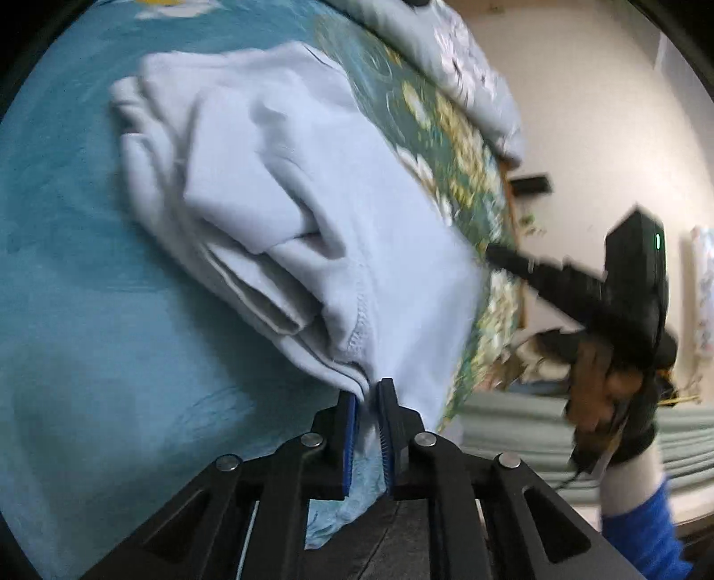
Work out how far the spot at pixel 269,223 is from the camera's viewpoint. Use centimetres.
9.6
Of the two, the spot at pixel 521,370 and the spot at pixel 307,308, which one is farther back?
spot at pixel 521,370
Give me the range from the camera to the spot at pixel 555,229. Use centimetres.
150.7
